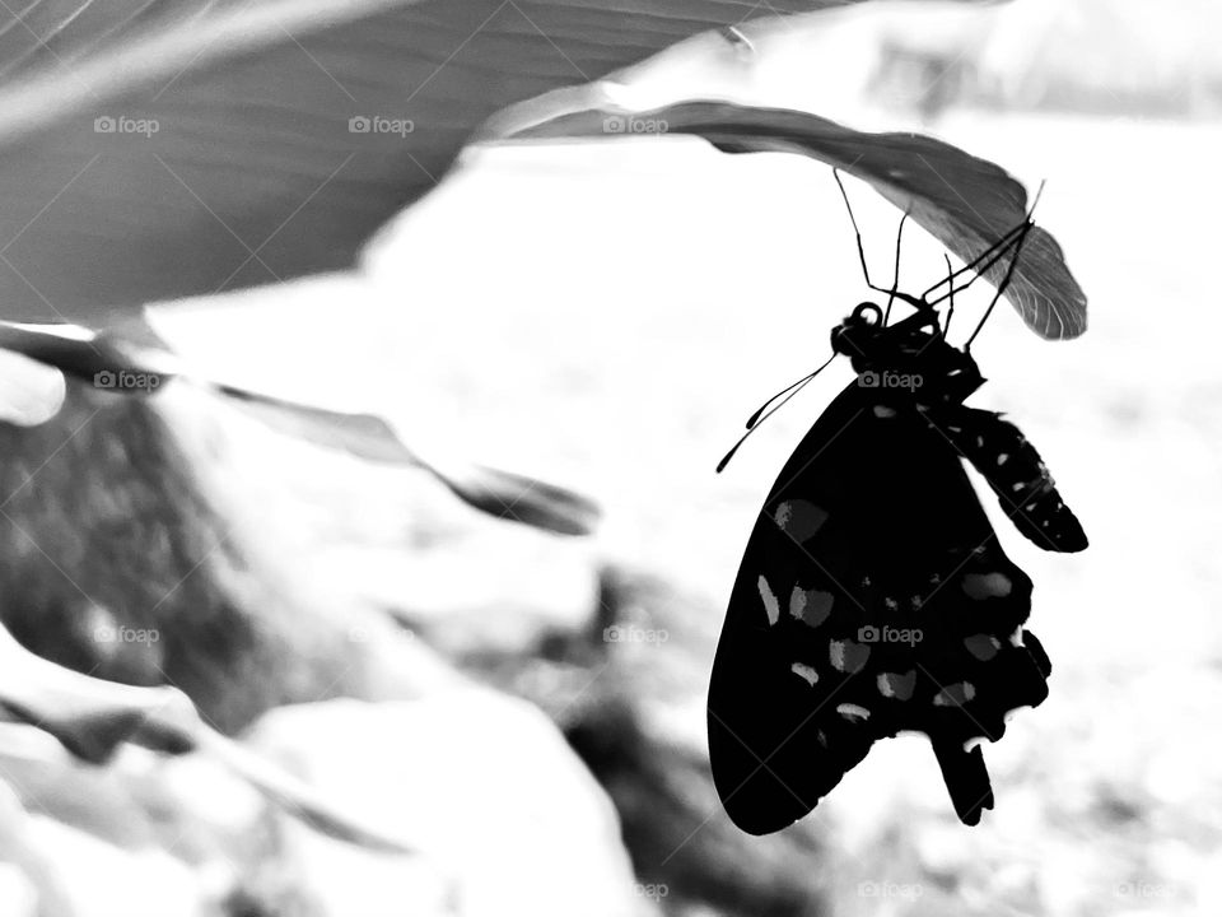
(1) I'd like the distance from the camera to the butterfly at (886, 577). I need it in mm.
Solution: 167 mm
(2) How far does the camera sit from the leaf at (892, 173) in mm?
Solution: 148 mm
